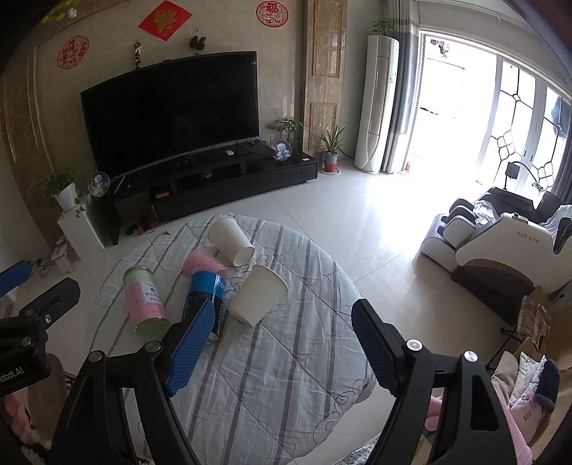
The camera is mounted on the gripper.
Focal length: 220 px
Estimate the distance between the camera and point column 417, row 191. 2.21 m
So how far is point column 326, row 414 from point column 315, row 220? 1.58 m
How far off is point column 412, row 150 from whoever took this picture? 2.56 m
Please tell me the depth of point column 241, row 422 as seen from the camera. 0.24 m
